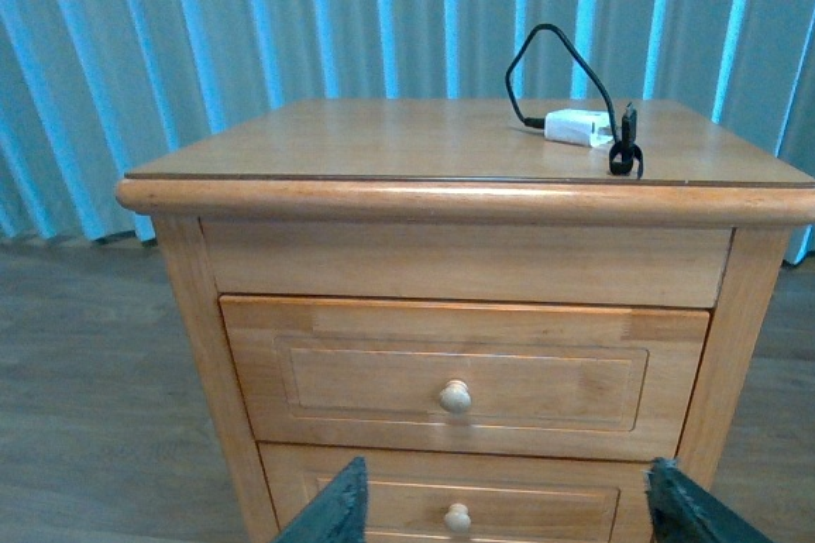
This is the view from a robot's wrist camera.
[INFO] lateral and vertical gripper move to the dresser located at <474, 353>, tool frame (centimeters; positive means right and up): [0.8, -15.6]
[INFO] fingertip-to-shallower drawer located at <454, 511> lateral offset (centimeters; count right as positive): -0.7
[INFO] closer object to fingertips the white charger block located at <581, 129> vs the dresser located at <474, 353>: dresser
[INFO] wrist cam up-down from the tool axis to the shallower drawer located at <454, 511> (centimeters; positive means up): -33.0
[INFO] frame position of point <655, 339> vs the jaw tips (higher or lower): higher
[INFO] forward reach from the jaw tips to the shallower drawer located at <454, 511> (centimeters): 30.3
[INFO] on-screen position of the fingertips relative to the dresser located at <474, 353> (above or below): below
